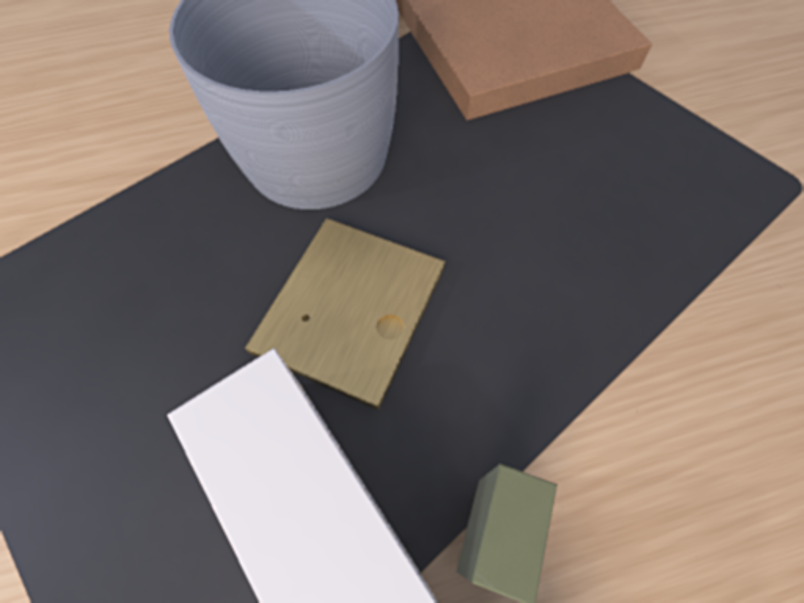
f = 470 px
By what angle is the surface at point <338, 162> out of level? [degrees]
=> Approx. 84°
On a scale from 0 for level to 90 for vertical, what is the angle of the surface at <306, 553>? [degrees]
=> Approx. 0°
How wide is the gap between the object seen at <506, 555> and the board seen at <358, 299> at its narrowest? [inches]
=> Approx. 2.9 in
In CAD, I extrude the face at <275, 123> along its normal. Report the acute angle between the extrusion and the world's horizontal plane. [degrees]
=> Approx. 1°
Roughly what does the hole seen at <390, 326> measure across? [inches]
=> Approx. 0.7 in
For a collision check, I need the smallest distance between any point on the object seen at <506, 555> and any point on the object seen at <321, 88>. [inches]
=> Approx. 8.4 in
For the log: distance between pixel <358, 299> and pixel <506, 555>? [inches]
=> Approx. 7.0 in
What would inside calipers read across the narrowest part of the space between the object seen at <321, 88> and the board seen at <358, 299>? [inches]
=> Approx. 0.6 in
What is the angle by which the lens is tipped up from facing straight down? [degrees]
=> Approx. 27°
